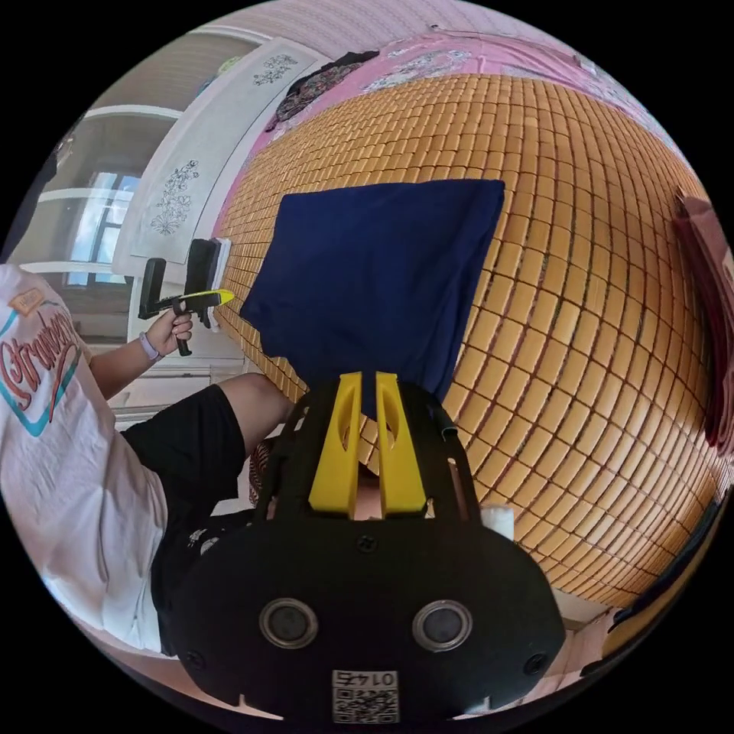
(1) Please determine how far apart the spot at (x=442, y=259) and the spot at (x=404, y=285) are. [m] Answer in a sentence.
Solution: Going straight from the spot at (x=442, y=259) to the spot at (x=404, y=285) covers 0.047 m.
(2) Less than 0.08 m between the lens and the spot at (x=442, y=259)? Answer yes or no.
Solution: No.
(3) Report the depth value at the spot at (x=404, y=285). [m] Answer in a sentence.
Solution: The z-distance from the camera to the spot at (x=404, y=285) is 0.206 m.
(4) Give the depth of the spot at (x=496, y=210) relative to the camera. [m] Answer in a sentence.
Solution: The spot at (x=496, y=210) appears at a camera distance of 0.149 m.
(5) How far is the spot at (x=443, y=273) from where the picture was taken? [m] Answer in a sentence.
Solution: The z-distance from the camera to the spot at (x=443, y=273) is 0.183 m.
